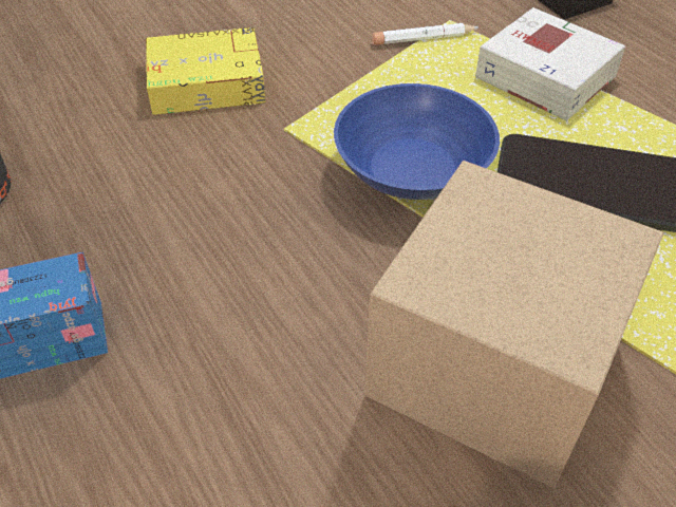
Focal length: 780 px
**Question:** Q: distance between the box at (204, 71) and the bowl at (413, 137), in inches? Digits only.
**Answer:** 6.6

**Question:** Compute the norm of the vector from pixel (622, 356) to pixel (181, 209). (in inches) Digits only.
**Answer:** 11.6

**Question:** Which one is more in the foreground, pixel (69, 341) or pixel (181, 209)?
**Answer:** pixel (69, 341)

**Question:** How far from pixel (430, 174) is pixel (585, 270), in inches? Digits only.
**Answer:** 7.4

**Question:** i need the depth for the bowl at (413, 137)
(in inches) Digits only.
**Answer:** 22.4

